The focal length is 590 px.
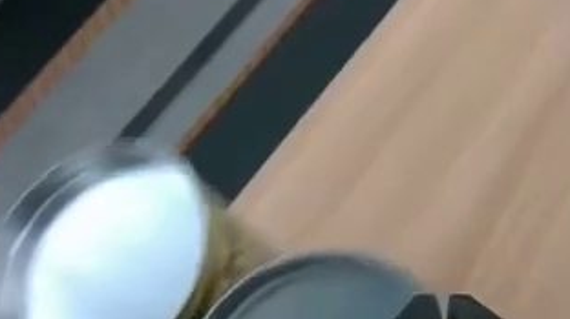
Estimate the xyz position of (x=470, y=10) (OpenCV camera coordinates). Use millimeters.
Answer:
(88, -71, 278)

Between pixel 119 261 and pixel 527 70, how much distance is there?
186 millimetres

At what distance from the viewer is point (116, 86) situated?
1.806 m

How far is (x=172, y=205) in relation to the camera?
161 mm

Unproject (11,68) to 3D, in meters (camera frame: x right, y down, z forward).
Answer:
(-0.819, -0.271, 2.010)

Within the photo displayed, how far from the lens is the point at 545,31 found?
257 millimetres

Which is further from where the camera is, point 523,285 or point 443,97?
point 443,97

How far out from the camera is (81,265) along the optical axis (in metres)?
0.165

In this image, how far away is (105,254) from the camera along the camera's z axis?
0.534 feet

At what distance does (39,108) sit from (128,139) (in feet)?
1.171

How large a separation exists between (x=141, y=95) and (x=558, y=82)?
1.597m

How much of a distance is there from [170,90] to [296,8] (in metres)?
0.413

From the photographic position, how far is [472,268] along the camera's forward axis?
0.717 feet

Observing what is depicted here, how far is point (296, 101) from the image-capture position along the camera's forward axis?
1.538 meters

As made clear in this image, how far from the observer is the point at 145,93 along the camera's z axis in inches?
69.00

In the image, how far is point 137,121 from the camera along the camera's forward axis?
1713 mm

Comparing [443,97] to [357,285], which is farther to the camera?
[443,97]

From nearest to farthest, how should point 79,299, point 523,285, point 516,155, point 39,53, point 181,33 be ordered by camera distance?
point 79,299
point 523,285
point 516,155
point 181,33
point 39,53

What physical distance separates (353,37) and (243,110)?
34.1 cm

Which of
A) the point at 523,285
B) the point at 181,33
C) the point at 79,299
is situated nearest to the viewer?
the point at 79,299

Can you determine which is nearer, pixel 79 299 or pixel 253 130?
pixel 79 299

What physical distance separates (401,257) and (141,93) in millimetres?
1599

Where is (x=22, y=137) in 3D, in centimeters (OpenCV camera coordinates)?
(-73.2, -5.5, 184.4)
